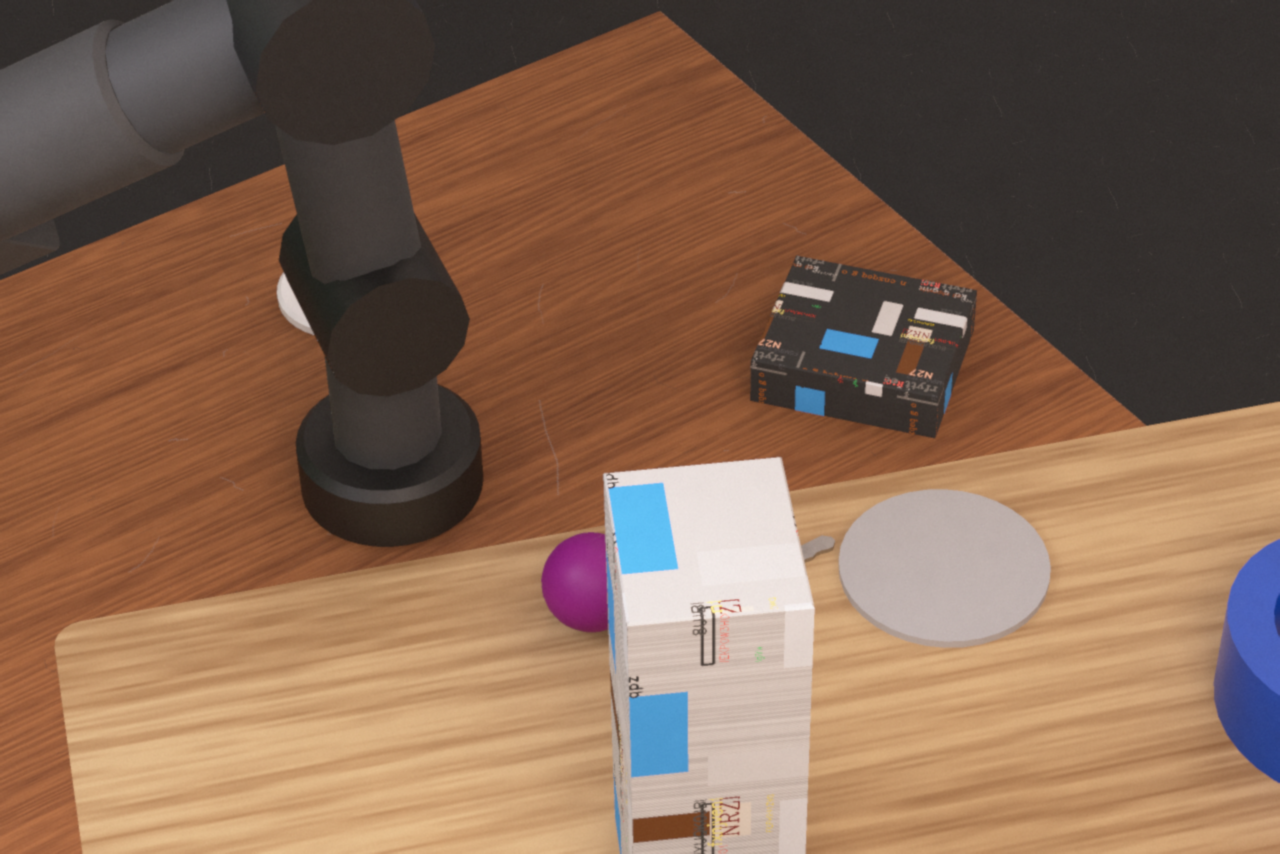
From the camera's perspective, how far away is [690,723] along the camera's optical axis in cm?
106.2

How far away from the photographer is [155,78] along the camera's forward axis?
1.018 meters

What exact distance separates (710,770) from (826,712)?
0.580 ft

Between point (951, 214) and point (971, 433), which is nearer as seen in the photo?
point (971, 433)

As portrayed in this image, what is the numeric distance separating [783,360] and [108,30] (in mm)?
431

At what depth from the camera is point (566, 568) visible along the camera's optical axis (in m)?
1.260

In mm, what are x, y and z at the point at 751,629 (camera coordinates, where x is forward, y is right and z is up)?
(1032, 38, -70)

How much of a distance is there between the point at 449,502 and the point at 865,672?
19.9cm

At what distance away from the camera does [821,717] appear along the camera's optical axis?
1248 mm

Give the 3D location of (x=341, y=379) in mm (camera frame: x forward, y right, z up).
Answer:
(1250, -125, 20)

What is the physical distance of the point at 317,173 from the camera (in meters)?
1.194

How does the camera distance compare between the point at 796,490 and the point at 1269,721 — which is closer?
the point at 1269,721

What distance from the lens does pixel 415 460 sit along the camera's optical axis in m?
1.312

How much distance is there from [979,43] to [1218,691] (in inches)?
74.92

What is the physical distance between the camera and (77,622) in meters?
1.294

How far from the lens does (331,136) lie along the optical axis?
39.94 inches

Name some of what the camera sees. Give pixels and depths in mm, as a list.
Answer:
- ball (578, 582): 1256 mm

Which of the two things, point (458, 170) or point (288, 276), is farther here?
point (458, 170)
